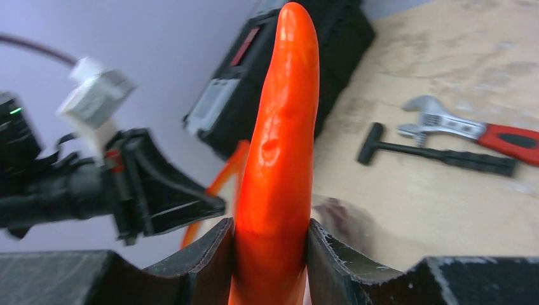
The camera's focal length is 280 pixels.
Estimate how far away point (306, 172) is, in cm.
11.8
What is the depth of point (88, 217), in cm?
26.3
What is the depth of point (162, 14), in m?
0.65
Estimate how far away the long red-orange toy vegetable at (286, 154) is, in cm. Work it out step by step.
Physical size ≈ 2.7 cm
Edge pixels: (248, 152), (312, 157)
Apparent size = √((312 - 248)² + (157 - 152)²) = 64 px
Depth = focal length × physical size / apparent size = 280 × 2.7 / 64 = 11.8 cm
